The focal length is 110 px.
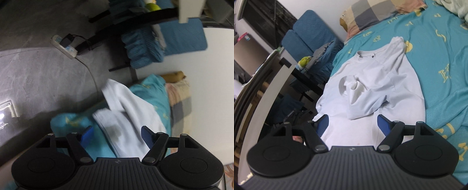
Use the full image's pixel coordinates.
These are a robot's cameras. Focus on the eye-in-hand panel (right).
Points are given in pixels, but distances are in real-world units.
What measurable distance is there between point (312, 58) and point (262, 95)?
0.765 m

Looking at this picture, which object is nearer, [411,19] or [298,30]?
[411,19]

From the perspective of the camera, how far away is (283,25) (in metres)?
1.227

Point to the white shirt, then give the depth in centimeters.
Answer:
[373,82], 30.8 centimeters

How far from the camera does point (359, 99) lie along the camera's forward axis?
0.286 metres

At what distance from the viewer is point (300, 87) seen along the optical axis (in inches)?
49.88

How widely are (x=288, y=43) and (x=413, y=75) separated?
5.127 ft

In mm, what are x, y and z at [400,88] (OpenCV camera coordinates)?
(107, -5, 228)

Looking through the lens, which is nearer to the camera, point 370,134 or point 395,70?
point 370,134

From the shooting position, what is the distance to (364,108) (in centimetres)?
26.7

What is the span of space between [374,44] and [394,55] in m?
0.209

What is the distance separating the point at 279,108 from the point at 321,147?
1205 millimetres

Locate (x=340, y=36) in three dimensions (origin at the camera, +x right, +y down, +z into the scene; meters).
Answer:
(-0.153, -0.663, 1.216)

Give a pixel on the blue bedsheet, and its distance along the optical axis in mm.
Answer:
(439, 61), 229 mm

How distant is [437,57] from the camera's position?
0.776 feet

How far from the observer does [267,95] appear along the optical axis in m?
0.532

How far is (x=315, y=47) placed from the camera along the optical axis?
1.258 meters

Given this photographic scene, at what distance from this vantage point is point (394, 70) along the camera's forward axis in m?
0.286

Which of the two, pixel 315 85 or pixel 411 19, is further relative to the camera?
pixel 315 85
